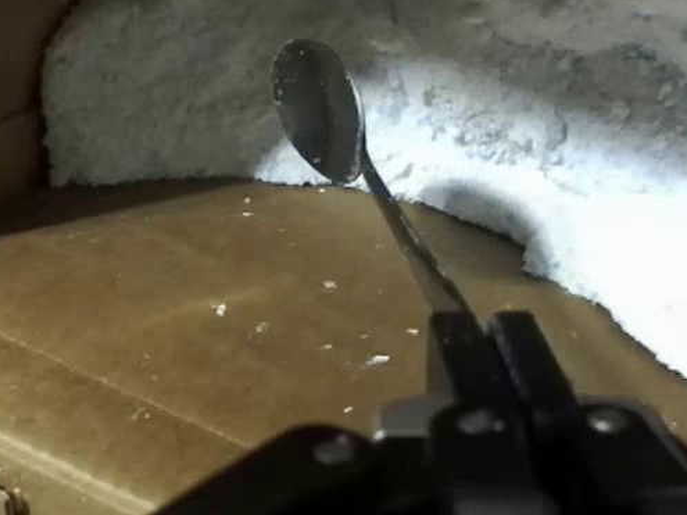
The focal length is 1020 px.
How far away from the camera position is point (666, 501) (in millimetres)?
105

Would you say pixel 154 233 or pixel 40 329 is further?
pixel 154 233

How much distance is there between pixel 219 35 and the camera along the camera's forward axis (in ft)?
1.224

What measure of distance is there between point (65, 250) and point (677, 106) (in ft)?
0.676

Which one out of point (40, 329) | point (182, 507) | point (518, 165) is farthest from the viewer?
point (518, 165)

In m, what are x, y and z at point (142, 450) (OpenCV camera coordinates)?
(-0.051, 0.049, 0.257)

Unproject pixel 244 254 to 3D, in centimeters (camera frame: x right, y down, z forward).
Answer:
(-3.3, -0.1, 34.1)

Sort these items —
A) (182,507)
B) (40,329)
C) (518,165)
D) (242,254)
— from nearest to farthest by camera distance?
1. (182,507)
2. (40,329)
3. (242,254)
4. (518,165)

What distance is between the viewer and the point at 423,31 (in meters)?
0.368

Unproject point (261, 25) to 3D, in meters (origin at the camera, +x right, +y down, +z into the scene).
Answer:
(-0.031, -0.087, 0.379)

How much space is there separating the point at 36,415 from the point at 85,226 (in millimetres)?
93

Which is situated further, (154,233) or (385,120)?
(385,120)

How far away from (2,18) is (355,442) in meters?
0.237

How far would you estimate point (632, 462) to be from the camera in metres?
0.120

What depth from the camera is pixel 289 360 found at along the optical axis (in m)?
0.296

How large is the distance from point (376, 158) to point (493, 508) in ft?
0.974

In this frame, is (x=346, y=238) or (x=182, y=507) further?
(x=346, y=238)

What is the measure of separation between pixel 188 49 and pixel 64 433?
16.4 cm

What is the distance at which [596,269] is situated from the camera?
1.160 feet

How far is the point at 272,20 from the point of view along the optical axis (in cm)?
37.9

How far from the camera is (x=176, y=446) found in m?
0.259

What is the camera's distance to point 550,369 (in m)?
0.147

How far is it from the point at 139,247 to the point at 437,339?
0.190m
